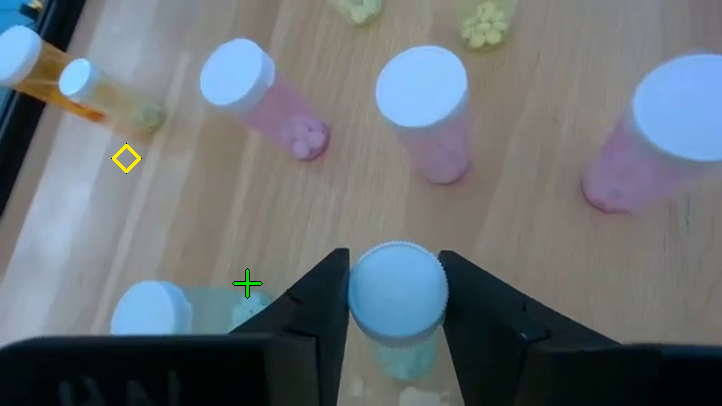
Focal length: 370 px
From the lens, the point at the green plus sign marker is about 177 millimetres away.
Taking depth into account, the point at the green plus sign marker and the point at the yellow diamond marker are 188 millimetres apart.
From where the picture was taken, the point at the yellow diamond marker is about 288 millimetres away.
